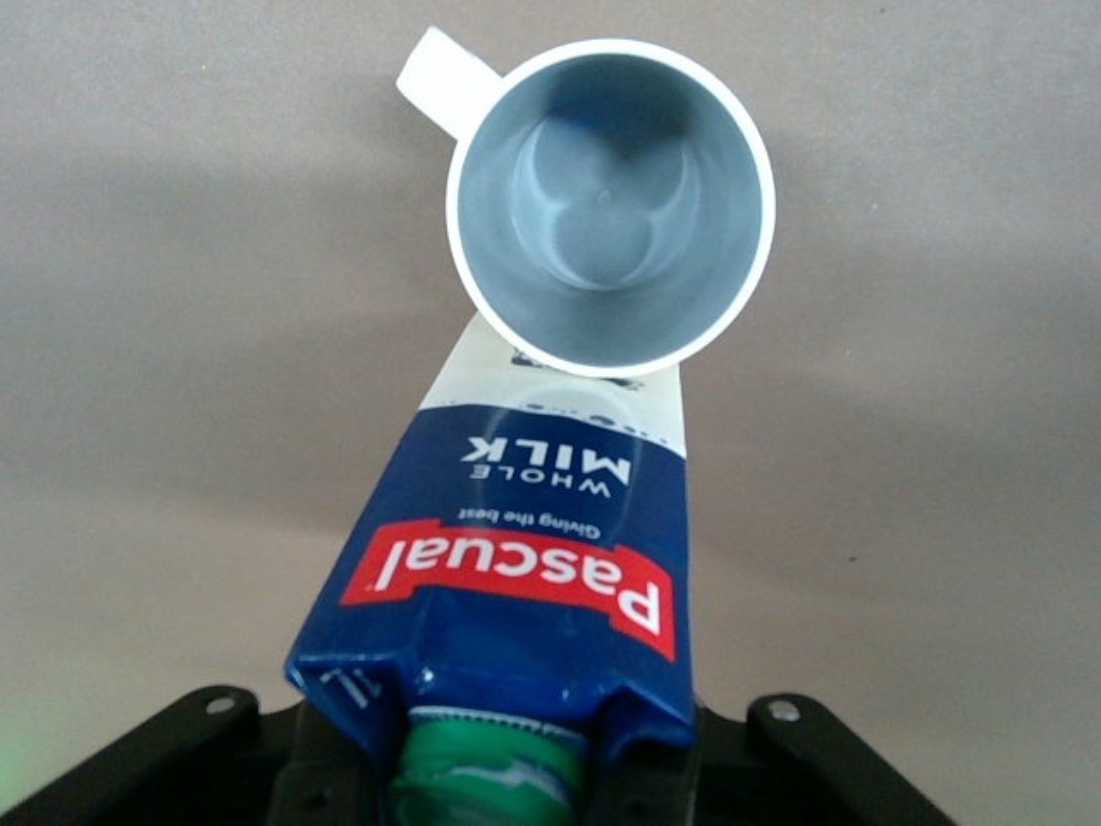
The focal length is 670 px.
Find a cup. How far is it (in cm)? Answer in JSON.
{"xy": [613, 193], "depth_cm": 24.8}
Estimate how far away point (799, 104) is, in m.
0.233
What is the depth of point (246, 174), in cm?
25.5
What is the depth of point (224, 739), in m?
0.108
